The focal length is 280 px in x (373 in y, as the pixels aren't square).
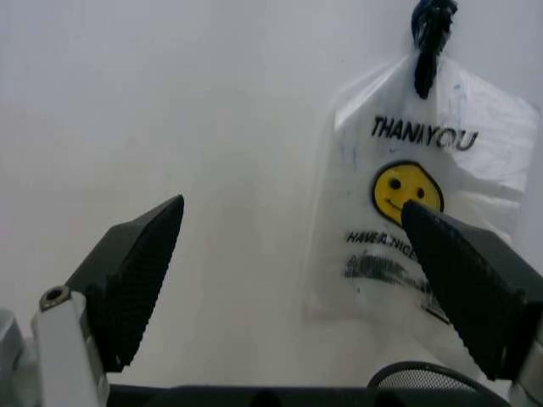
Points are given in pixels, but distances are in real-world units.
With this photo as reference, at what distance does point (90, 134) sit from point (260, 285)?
0.343 m

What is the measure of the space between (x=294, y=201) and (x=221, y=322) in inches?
8.85

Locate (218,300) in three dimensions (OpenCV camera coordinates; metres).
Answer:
(-0.095, 0.132, 0.516)

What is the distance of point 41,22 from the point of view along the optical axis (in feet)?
1.311

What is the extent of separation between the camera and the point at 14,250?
1.564 ft

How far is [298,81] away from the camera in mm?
435

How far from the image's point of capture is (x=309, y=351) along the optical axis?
55.0cm

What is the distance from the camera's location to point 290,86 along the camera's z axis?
0.436 meters

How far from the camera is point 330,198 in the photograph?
46.2 centimetres

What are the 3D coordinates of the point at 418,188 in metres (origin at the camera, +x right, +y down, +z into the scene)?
(0.252, -0.023, 0.462)

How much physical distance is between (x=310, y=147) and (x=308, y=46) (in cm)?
11.7

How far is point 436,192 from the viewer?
0.445 m

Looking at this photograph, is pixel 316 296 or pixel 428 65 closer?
pixel 428 65

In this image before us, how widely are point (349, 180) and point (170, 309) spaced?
1.208 ft

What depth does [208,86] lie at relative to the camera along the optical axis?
431mm

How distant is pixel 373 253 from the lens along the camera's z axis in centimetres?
50.6

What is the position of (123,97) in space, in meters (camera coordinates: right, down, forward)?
(-0.228, -0.129, 0.428)

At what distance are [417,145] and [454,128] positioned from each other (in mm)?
58

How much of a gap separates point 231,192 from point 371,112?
9.74 inches
